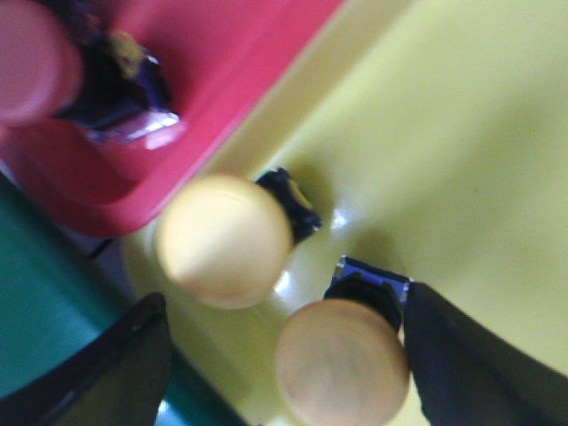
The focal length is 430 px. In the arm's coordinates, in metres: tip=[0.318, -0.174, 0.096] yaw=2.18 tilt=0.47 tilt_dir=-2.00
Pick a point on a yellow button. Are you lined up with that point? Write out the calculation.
Yellow button: at (342, 362)
Spot straight below the gripper: (289, 322)
Gap right in the picture: about 0.014 m
Gap up in the picture: about -0.008 m
Picture right, in the arm's axes = (cos(yaw), sin(yaw)) = (cos(2.18), sin(2.18)) = (-0.572, 0.820)
Picture up, in the arm's axes = (-sin(yaw), cos(yaw)) = (-0.820, -0.572)
Move = gap right * picture right + gap up * picture up = 0.014 * (-0.572, 0.820) + (-0.008) * (-0.820, -0.572) = (-0.001, 0.016) m
Target = tip + move = (0.318, -0.174) + (-0.001, 0.016) = (0.317, -0.158) m
Length of the move = sqrt((-0.001)^2 + 0.016^2) = 0.016 m
Lined up (within 0.02 m)? 0.016 < 0.02, so yes
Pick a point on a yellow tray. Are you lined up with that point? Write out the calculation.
Yellow tray: at (461, 134)
Spot straight below the gripper: (289, 322)
Gap right in the picture: about 0.056 m
Gap up in the picture: about 0.061 m
Picture right, in the arm's axes = (cos(yaw), sin(yaw)) = (cos(2.18), sin(2.18)) = (-0.572, 0.820)
Picture up, in the arm's axes = (-sin(yaw), cos(yaw)) = (-0.820, -0.572)
Move = gap right * picture right + gap up * picture up = 0.056 * (-0.572, 0.820) + 0.061 * (-0.820, -0.572) = (-0.082, 0.011) m
Target = tip + move = (0.318, -0.174) + (-0.082, 0.011) = (0.236, -0.163) m
Length of the move = sqrt((-0.082)^2 + 0.011^2) = 0.083 m
Lined up (within 0.02 m)? 0.083 >= 0.02, so no
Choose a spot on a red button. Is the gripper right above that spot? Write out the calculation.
Red button: at (31, 63)
Spot straight below the gripper: (289, 322)
Gap right in the picture: about -0.074 m
Gap up in the picture: about 0.077 m
Picture right, in the arm's axes = (cos(yaw), sin(yaw)) = (cos(2.18), sin(2.18)) = (-0.572, 0.820)
Picture up, in the arm's axes = (-sin(yaw), cos(yaw)) = (-0.820, -0.572)
Move = gap right * picture right + gap up * picture up = -0.074 * (-0.572, 0.820) + 0.077 * (-0.820, -0.572) = (-0.021, -0.105) m
Target = tip + move = (0.318, -0.174) + (-0.021, -0.105) = (0.297, -0.279) m
Length of the move = sqrt((-0.021)^2 + (-0.105)^2) = 0.107 m
Lined up (within 0.02 m)? 0.107 >= 0.02, so no
